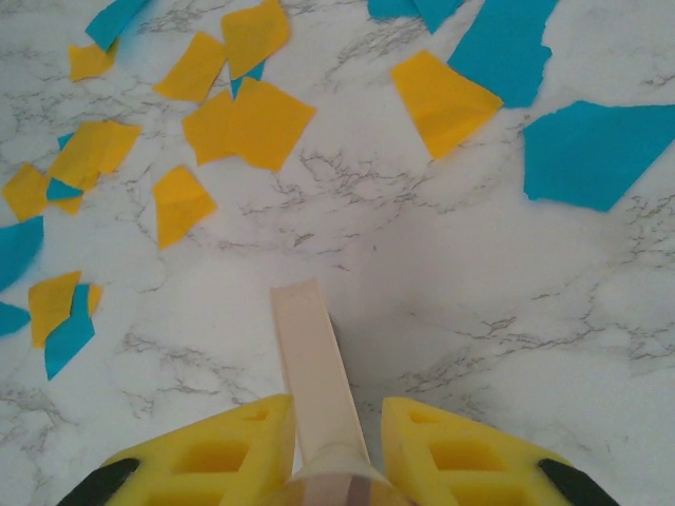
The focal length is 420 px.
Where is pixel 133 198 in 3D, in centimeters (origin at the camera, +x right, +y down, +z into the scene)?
(-15.9, -4.5, 32.3)

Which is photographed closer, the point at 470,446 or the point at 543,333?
the point at 470,446

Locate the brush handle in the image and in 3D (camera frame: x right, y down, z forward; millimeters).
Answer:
(311, 358), at (-10, 38, 155)

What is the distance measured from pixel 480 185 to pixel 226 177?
17.6 centimetres

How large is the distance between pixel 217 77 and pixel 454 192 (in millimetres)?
209

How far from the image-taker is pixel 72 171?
343 millimetres

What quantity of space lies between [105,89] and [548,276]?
1.247 ft

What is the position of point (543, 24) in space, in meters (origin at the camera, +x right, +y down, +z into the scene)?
(0.131, -0.147, 0.261)

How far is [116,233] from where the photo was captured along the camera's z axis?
1.048 feet

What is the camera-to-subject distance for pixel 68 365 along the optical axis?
30.3 centimetres

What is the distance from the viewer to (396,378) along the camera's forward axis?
23.7 centimetres

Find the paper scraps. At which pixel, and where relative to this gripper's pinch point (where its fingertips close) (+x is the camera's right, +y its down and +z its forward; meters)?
(264, 121), offset (-0.054, -0.135, 0.211)

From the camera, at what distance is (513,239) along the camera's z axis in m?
0.236

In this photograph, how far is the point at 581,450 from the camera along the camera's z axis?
0.204 meters

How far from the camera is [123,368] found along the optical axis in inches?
11.39

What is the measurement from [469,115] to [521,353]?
14.7 centimetres

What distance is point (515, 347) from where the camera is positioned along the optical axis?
0.223 metres

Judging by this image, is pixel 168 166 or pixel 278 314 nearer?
pixel 278 314
